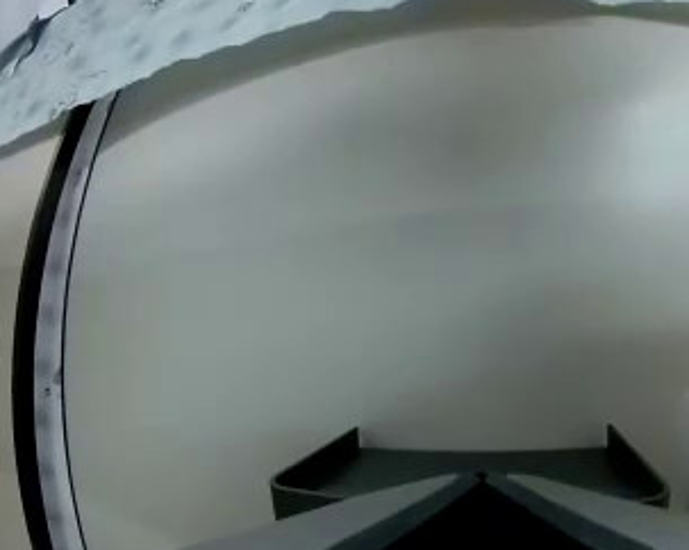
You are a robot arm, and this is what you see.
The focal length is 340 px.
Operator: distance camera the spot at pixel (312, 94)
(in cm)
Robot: 32.8cm.
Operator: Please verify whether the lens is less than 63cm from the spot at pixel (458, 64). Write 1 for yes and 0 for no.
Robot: 1
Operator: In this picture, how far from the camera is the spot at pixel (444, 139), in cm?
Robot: 25.4cm.
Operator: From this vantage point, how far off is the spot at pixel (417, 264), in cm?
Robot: 24.1cm.
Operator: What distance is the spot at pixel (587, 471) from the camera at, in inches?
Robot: 4.8in.
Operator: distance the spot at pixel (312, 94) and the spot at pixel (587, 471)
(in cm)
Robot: 37.3cm.
